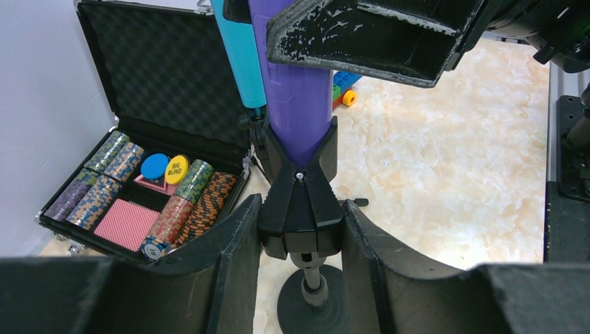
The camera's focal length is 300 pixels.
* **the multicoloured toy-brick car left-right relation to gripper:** Right
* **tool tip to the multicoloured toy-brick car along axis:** 0.388 meters
